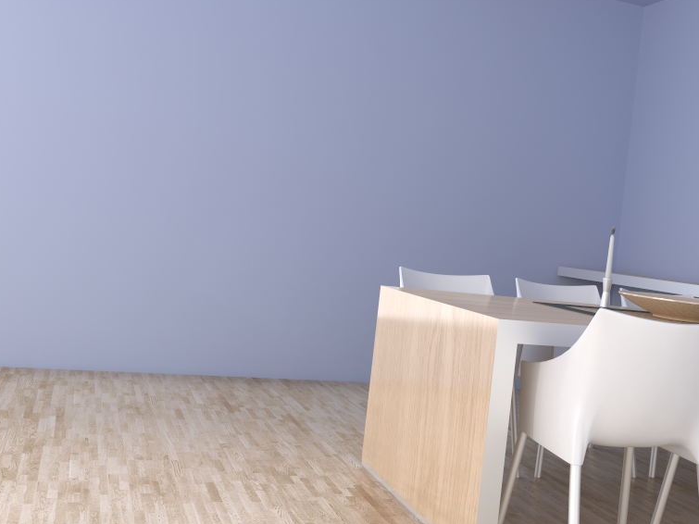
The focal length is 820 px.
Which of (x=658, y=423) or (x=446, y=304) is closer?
(x=658, y=423)

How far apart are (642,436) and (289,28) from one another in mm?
3383

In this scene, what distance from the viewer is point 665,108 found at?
17.2 feet

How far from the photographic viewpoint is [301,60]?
485cm

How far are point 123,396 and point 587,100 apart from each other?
3.51 meters

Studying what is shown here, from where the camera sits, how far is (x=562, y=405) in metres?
2.26

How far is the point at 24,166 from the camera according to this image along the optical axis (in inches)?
175

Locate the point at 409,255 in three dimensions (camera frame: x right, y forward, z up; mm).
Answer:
(379, 5150, 44)

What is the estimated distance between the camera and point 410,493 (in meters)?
2.82

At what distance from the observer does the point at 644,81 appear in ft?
18.0

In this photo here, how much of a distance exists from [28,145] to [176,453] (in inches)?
82.8

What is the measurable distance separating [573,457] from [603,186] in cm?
369

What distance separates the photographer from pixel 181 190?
4704 mm

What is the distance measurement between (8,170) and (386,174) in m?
2.13

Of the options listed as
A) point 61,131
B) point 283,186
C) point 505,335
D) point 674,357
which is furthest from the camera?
point 283,186

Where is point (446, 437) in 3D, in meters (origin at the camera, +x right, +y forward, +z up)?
(0.31, 2.59, -0.55)

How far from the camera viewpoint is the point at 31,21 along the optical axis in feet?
14.5

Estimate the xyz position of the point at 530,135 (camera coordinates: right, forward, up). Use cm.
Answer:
(119, 535, 84)

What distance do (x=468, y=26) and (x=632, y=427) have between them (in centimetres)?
354

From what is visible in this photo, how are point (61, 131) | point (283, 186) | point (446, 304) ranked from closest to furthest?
point (446, 304) → point (61, 131) → point (283, 186)

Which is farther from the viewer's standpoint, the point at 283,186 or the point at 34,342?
the point at 283,186

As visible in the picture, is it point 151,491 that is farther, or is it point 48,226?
point 48,226

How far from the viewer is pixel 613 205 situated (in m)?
5.58
